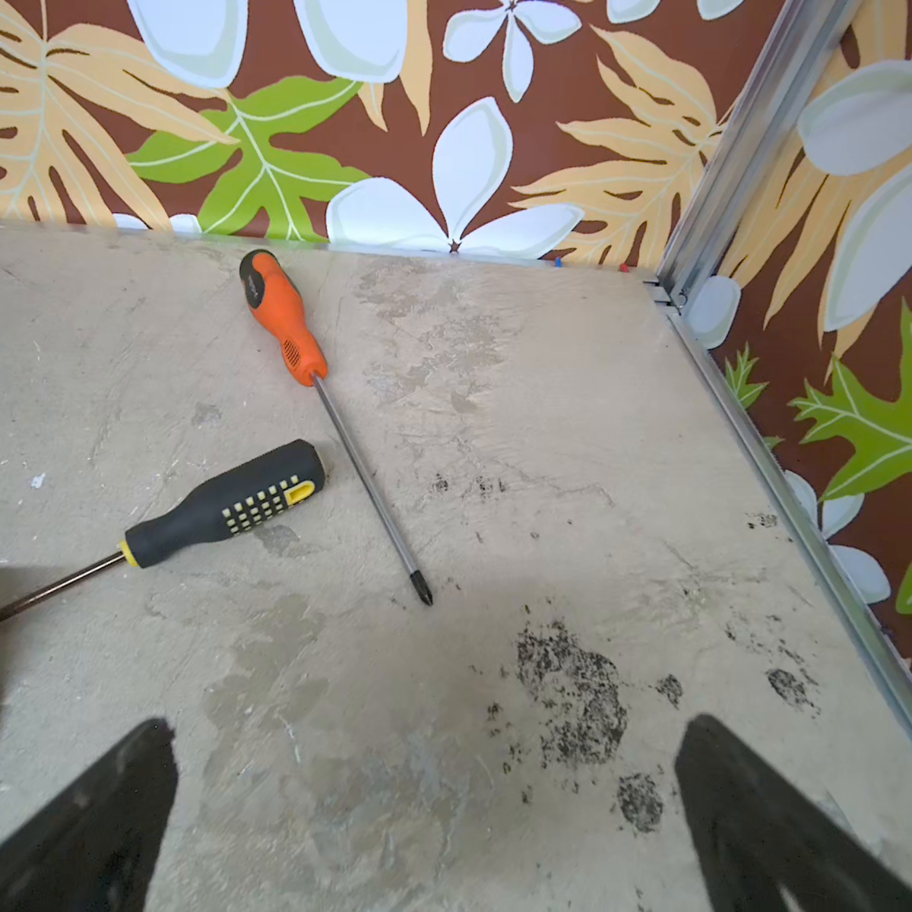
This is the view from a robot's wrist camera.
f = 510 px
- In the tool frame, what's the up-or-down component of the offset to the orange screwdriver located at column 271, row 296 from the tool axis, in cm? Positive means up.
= 2.7
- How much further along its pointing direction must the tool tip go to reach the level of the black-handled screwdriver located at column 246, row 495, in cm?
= 14.2
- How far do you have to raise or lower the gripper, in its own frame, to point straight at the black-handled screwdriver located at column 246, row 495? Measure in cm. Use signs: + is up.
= -3.5
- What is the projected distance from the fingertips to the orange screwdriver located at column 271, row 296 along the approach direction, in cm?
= 27.1
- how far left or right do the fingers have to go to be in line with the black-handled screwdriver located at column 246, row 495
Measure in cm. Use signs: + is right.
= -8.4
